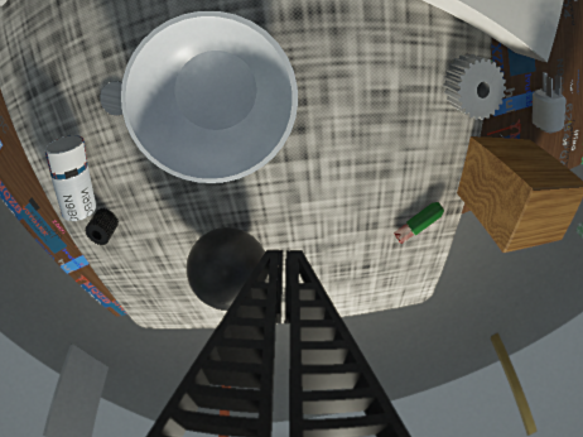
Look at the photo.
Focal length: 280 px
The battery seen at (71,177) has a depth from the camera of 0.164 meters.
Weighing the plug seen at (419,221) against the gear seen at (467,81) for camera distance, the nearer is the gear.
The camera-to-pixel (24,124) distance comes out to 0.157 meters.
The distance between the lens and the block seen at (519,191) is 0.144 meters.
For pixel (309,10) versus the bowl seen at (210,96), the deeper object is the bowl seen at (210,96).
